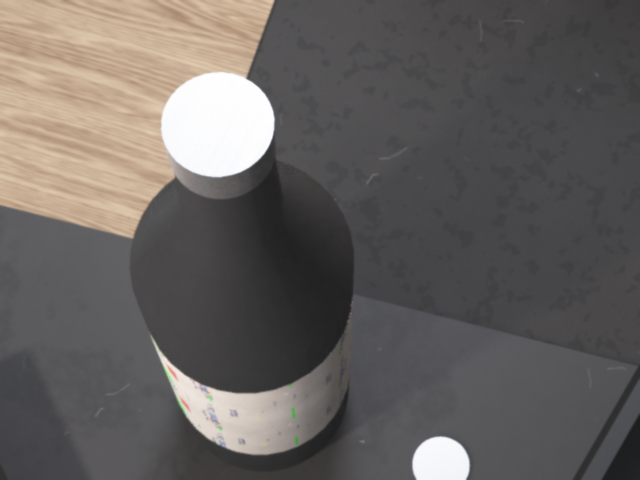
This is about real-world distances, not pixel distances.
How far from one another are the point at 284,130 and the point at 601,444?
22.6 cm

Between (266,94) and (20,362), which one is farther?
(266,94)

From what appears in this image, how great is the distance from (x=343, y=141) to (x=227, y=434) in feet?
0.593

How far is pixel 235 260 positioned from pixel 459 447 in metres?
0.249

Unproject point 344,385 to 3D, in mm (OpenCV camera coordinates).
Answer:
(10, 60, 632)

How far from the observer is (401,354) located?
698mm

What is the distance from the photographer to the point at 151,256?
496 millimetres

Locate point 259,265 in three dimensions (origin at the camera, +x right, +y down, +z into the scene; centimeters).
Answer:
(-1.9, 0.8, 47.0)

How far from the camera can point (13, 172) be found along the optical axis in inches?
62.41

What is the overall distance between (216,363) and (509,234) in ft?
0.822

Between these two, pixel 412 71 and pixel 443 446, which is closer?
pixel 443 446

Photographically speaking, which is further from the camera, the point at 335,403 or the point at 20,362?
the point at 20,362

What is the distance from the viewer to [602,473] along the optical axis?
1.983ft

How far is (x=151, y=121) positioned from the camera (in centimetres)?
160.3

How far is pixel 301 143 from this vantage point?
73.5cm

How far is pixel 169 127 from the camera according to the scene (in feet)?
1.341

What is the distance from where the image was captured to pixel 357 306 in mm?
706
